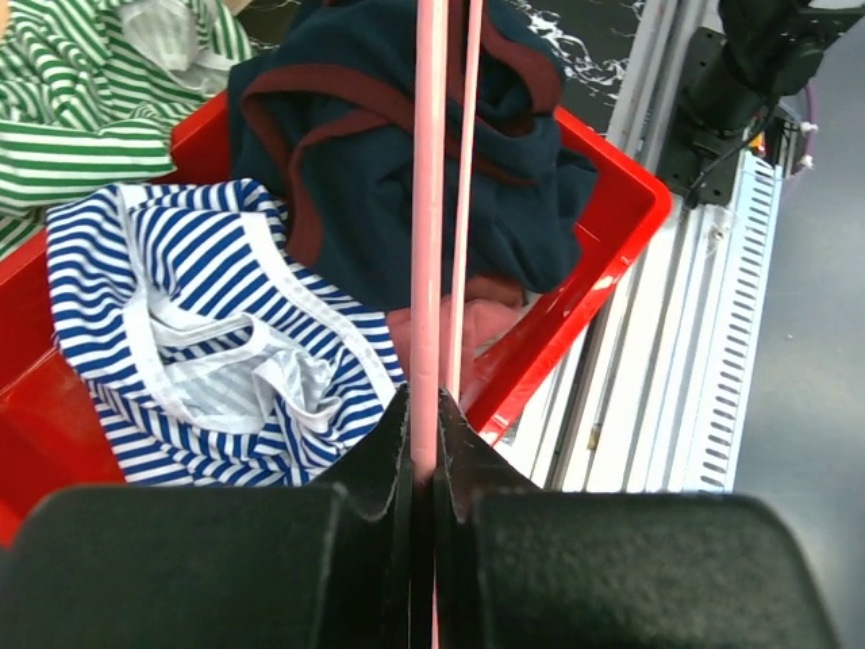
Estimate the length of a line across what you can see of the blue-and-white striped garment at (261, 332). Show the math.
Physical span ≈ 17.5 cm
Edges: (58, 341), (386, 327)
Span in the image = √((386 − 58)² + (341 − 327)²) = 328 px
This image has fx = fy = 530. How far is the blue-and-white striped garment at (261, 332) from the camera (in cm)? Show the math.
Depth = focal length × physical span / span in the image = 530 × 17.5 / 328 = 28.3 cm
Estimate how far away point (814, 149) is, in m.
0.51
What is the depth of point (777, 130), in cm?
51.1
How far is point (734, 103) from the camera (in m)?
0.45
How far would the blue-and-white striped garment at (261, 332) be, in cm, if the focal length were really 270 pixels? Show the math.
Depth = focal length × physical span / span in the image = 270 × 17.5 / 328 = 14.4 cm
